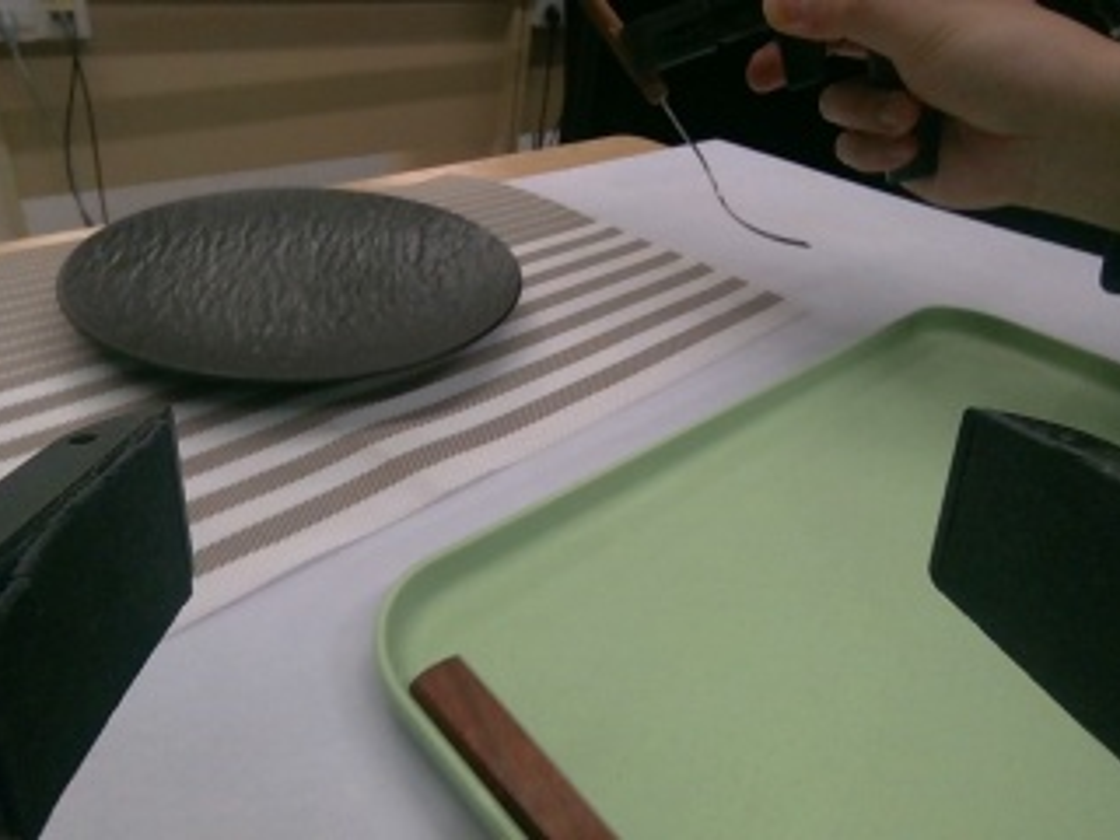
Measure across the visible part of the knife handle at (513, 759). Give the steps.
Physical size ≈ 1.5 cm
Edge pixels: (484, 786), (534, 742)
Size in the image = √((534 − 484)² + (786 − 742)²) = 67 px
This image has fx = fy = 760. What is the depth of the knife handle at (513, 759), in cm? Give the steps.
Depth = focal length × physical size ÷ size in the image = 760 × 1.5 ÷ 67 = 17.0 cm
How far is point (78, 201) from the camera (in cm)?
143.6
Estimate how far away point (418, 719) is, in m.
0.175
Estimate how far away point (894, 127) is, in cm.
32.5
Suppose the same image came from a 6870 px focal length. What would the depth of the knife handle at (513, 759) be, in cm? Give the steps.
Depth = focal length × physical size ÷ size in the image = 6870 × 1.5 ÷ 67 = 153.8 cm
